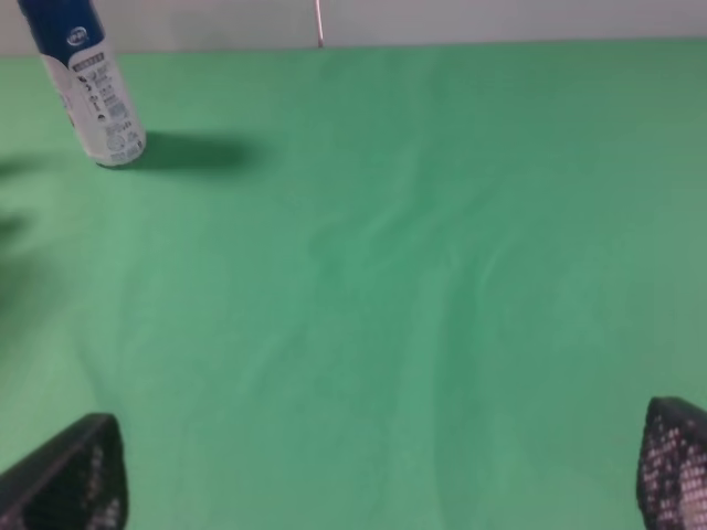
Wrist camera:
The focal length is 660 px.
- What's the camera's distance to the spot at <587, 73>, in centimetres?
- about 60.7 centimetres
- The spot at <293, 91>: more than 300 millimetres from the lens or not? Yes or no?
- yes
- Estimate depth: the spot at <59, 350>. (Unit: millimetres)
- about 432 millimetres
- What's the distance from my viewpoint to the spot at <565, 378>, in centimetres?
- about 39.9 centimetres
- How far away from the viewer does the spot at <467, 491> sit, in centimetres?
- about 35.8 centimetres
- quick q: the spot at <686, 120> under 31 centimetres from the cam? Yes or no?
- no
